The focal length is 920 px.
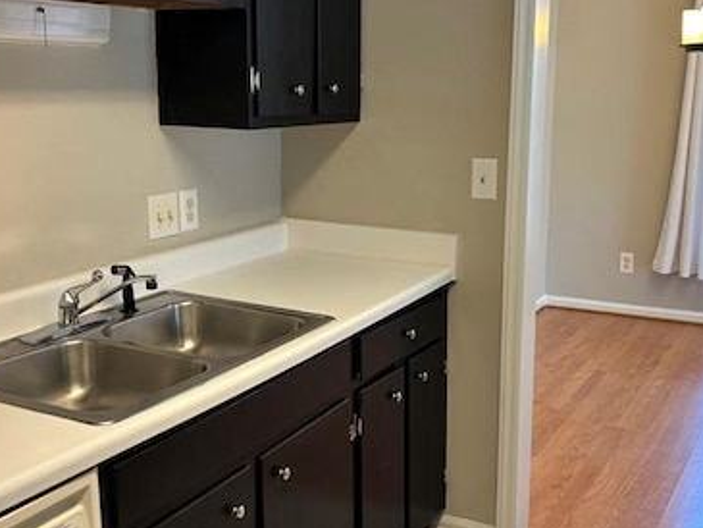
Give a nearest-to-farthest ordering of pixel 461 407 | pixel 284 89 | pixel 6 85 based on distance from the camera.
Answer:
pixel 6 85 → pixel 284 89 → pixel 461 407

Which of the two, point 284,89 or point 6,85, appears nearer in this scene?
point 6,85

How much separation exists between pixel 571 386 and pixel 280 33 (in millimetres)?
2720

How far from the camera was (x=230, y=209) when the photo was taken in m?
2.87

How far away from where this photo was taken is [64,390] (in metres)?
2.09

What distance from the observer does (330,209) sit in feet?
9.97

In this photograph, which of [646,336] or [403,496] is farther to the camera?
[646,336]

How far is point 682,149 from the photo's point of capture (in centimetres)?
531

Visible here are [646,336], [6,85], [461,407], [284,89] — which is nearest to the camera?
[6,85]

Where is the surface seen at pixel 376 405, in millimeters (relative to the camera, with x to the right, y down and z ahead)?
(67, 383, 2496)

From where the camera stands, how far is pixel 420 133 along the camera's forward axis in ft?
9.31

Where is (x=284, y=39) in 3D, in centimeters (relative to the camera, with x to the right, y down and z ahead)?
(-18, -61, 248)

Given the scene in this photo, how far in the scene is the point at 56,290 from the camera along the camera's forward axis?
222 centimetres

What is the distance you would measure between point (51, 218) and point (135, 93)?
442 millimetres

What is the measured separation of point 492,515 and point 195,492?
4.70ft

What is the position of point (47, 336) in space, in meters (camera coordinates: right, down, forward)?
(-0.70, 0.16, 2.10)

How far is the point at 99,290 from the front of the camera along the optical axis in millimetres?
2353

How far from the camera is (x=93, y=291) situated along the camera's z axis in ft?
7.67

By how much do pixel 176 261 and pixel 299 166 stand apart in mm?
648

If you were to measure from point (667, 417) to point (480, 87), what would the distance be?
7.03 ft

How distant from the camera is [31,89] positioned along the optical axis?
7.01 feet

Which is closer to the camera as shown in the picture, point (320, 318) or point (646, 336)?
point (320, 318)

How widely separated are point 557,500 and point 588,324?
2461 millimetres
